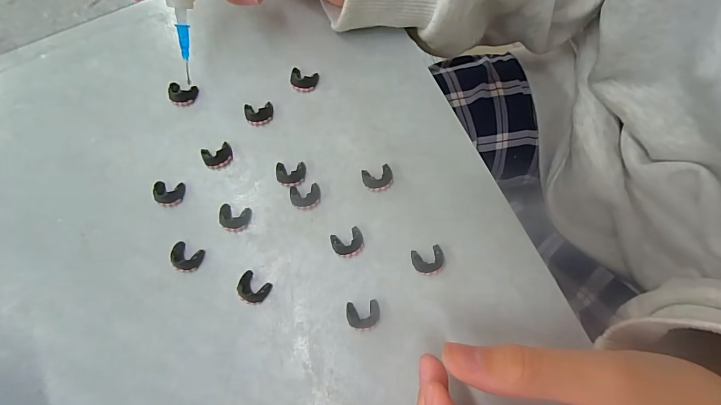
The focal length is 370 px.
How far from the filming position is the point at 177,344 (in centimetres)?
18.0

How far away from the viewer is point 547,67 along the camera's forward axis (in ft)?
1.133

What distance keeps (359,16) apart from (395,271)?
137mm

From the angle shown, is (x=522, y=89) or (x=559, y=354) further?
(x=522, y=89)

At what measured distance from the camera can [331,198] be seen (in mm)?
199

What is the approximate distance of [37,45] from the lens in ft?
0.764

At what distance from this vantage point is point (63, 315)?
7.35 inches

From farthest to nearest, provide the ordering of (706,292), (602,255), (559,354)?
(602,255) > (706,292) > (559,354)

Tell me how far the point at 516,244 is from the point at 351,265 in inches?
3.36

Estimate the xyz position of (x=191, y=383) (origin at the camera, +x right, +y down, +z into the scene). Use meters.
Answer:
(-0.080, 0.086, 0.174)

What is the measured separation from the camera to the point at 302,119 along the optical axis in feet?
0.699

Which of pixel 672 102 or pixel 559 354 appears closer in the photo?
pixel 559 354

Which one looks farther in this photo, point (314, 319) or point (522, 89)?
point (522, 89)

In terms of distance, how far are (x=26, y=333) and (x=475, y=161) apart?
0.248m

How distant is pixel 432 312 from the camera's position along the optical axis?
17.9 cm

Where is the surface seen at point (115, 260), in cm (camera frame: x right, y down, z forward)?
(-12.9, 3.1, 19.3)

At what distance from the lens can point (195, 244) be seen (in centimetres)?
19.5

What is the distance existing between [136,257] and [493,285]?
0.610 feet

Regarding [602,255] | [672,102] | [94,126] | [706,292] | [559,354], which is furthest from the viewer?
[602,255]

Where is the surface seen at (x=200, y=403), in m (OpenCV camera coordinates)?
(-0.075, 0.094, 0.172)

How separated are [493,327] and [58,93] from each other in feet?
0.925

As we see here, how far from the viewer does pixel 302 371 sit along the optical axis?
0.576 ft
